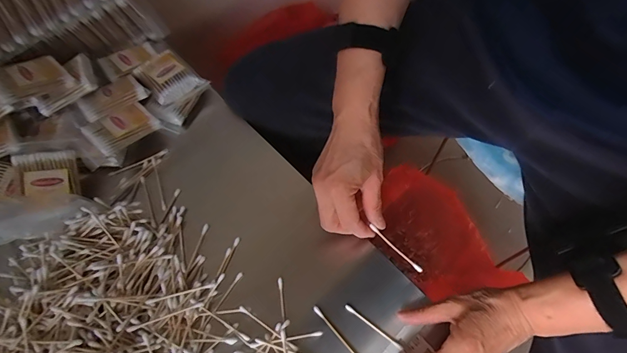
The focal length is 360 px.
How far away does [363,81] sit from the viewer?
0.34 metres

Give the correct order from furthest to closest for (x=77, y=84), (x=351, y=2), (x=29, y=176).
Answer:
(x=77, y=84) > (x=29, y=176) > (x=351, y=2)

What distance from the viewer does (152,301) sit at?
14.92 inches

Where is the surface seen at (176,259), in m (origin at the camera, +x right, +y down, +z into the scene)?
(-0.148, 0.092, 0.405)

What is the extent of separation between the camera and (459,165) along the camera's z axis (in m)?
0.97

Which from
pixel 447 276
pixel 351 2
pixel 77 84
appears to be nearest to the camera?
pixel 351 2

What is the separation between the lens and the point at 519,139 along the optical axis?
1.302 feet

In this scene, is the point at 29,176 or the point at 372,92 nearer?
the point at 372,92

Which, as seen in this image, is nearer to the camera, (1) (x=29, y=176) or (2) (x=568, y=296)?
(2) (x=568, y=296)

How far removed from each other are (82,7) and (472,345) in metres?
0.58

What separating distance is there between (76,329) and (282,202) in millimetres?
291

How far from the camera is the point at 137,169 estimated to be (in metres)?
0.47

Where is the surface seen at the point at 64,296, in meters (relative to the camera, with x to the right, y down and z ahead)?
(-0.240, 0.117, 0.370)

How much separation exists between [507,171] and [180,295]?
1.411 ft

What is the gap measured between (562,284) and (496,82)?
226mm

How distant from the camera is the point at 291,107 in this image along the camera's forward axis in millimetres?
462

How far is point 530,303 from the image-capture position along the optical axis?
0.986 ft

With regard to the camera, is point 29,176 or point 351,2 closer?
point 351,2

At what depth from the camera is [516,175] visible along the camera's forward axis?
0.46 m

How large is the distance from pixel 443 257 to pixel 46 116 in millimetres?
731

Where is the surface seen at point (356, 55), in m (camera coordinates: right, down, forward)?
(0.041, -0.111, 0.333)

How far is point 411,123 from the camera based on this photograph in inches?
17.79

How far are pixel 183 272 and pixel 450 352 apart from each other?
284 millimetres
